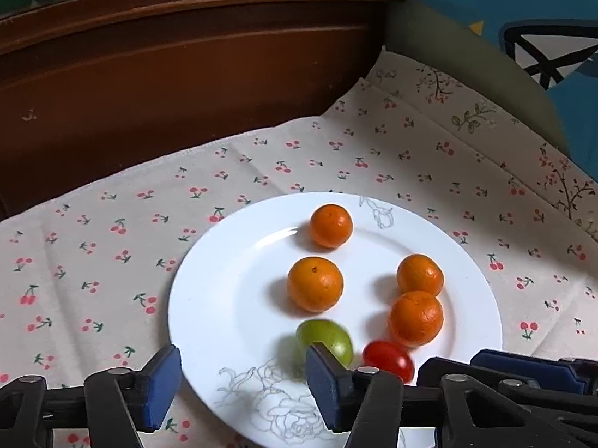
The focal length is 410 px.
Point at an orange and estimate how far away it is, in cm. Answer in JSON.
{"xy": [315, 283], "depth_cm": 22.8}
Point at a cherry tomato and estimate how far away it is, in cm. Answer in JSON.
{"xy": [381, 354], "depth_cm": 19.9}
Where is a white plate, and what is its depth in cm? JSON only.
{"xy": [233, 320], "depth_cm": 23.7}
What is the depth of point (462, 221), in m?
0.309
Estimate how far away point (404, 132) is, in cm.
37.0
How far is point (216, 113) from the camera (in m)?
0.399
